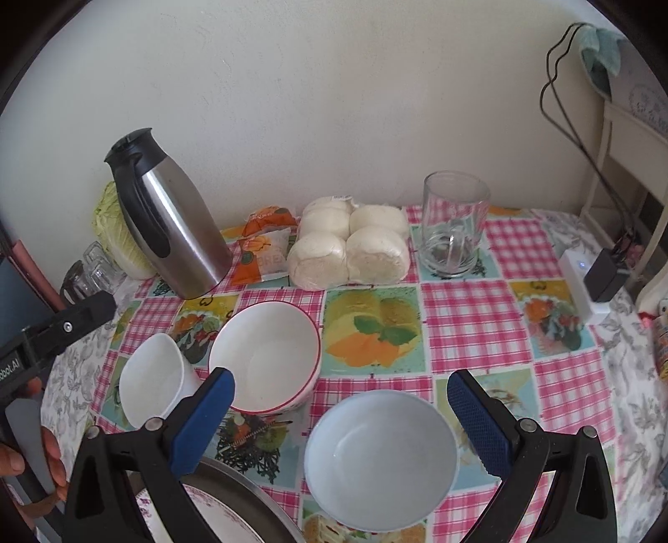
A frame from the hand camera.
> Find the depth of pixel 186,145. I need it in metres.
0.368 metres
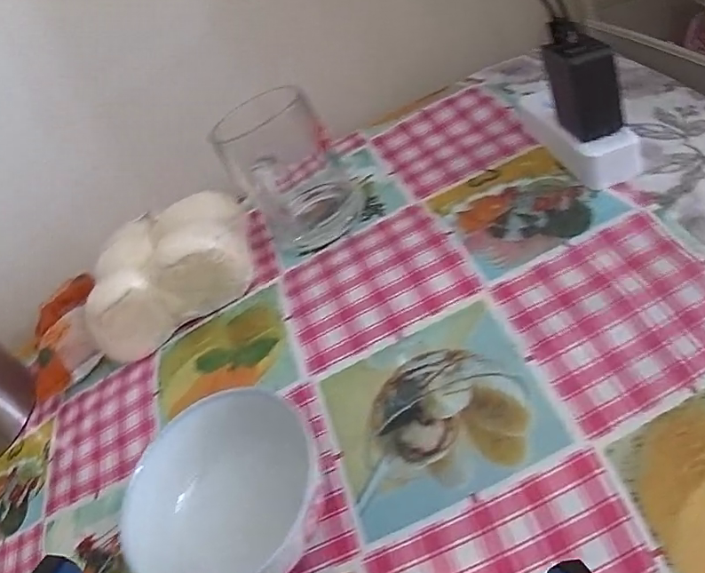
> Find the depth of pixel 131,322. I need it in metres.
0.415 metres
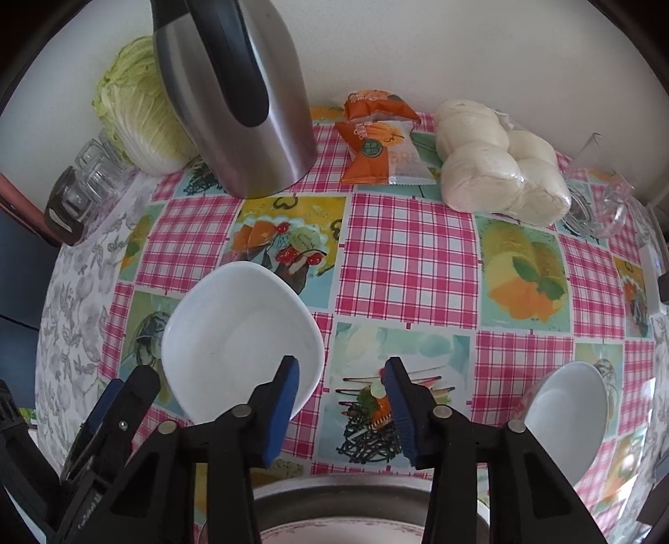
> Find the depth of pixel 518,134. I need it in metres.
0.182 metres
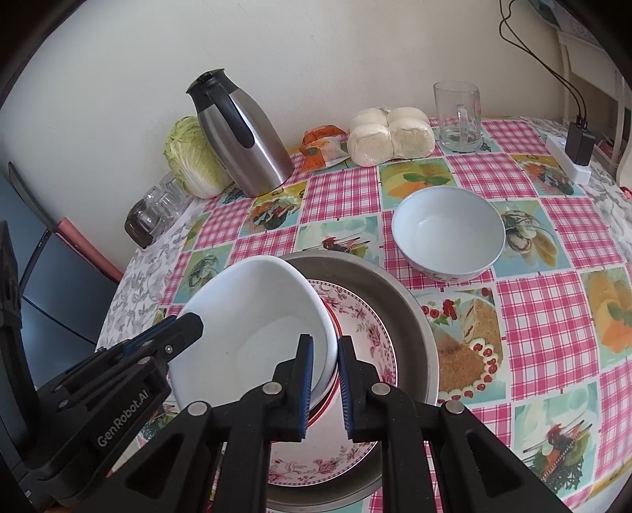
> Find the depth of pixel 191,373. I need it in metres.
0.137 metres
